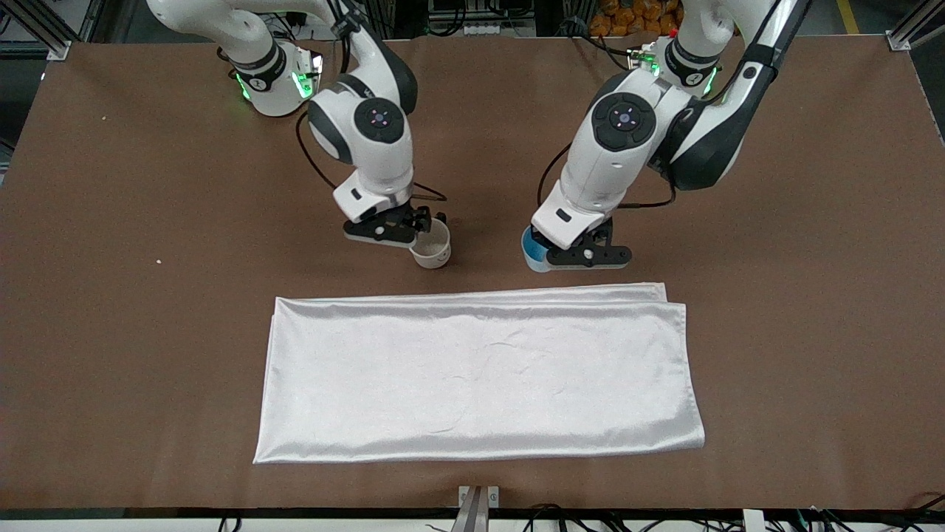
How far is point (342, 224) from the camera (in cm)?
117.3
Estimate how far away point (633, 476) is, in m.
0.963
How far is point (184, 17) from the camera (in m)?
0.934
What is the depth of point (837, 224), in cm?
114.1
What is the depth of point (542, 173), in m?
1.204
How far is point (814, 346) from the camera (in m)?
1.046
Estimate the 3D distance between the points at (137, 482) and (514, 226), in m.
0.951
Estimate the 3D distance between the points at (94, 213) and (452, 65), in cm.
97.2
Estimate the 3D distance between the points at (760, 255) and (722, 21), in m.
0.516
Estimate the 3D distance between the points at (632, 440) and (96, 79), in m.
1.638
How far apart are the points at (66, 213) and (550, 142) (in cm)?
120.7
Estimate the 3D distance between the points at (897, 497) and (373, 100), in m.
1.197
